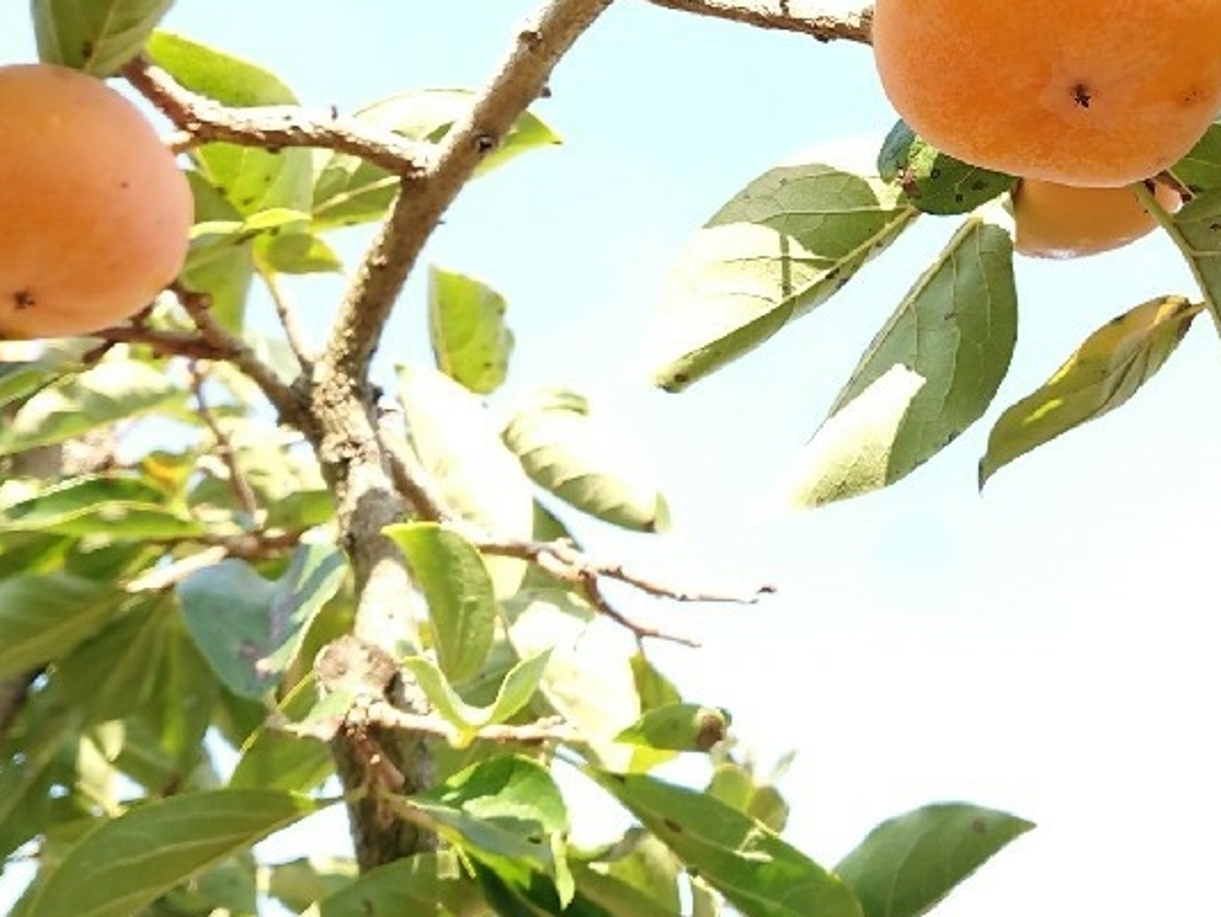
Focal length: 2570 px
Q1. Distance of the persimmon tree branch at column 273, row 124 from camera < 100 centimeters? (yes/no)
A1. Yes

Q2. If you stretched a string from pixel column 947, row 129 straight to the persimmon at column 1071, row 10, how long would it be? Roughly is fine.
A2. About 4 centimeters

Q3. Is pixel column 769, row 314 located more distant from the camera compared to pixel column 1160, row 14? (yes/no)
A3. Yes

